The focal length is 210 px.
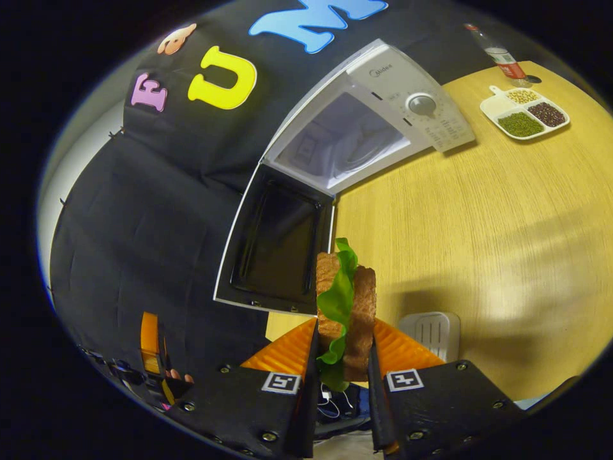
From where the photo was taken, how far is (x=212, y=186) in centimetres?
114.4

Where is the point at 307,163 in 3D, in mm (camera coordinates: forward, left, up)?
(495, 2, 190)

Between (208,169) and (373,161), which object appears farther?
(208,169)

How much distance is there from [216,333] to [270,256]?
101.9 centimetres

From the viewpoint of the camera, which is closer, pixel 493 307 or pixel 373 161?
pixel 493 307

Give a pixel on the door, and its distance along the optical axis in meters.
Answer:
[277,246], 0.400 meters

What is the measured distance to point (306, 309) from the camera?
37.1 cm

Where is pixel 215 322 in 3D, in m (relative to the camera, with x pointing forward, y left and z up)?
(1.034, 0.571, -0.616)

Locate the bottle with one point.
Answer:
[497, 54]

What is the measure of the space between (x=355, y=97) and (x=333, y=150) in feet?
0.75

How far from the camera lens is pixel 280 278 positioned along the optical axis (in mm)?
374

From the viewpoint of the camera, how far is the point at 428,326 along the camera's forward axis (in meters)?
0.19

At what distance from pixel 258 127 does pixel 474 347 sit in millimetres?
923

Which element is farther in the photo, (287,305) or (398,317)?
(287,305)

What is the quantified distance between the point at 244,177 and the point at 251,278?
2.717 feet

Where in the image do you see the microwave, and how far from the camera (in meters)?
(370,121), 0.368 meters

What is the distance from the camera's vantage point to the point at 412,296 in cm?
25.3

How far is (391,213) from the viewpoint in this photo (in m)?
0.36

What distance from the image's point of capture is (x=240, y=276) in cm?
33.3

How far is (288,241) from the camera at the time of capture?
1.374ft

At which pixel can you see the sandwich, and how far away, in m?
[345, 306], 0.110 m

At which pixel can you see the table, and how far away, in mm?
(504, 243), 164 mm
